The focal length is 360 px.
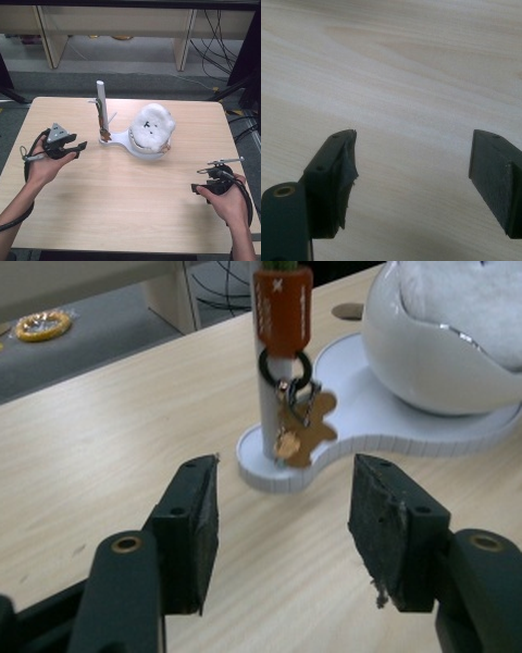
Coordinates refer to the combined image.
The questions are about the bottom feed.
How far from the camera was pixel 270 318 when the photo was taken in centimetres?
17.4

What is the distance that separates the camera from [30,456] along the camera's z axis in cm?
27.7

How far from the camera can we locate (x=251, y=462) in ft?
0.794

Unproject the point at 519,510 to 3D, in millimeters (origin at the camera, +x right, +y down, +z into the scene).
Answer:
(162, 33, 222)

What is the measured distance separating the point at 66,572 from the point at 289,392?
167 millimetres

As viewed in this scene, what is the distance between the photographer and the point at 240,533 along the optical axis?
0.220 meters

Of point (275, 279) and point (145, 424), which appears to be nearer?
point (275, 279)

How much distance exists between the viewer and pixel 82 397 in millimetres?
329

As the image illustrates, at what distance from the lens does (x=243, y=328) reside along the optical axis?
40.8 centimetres

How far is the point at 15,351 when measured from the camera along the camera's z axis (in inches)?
67.32

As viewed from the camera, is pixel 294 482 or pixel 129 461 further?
pixel 129 461

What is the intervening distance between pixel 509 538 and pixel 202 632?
0.184 m

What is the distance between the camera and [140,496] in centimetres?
24.3

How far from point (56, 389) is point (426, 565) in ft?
1.203

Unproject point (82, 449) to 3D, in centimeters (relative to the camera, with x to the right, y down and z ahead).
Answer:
(-14.2, -0.6, 28.0)

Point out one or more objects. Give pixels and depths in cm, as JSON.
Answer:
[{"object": "orange sleeve", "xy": [283, 311], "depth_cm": 17.0}, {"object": "small tan gingerbread-figure charm", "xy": [305, 428], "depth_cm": 21.1}, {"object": "post", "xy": [271, 400], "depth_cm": 21.2}, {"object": "white bowl", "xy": [435, 359], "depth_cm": 21.5}]

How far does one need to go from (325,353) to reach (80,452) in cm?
23.2
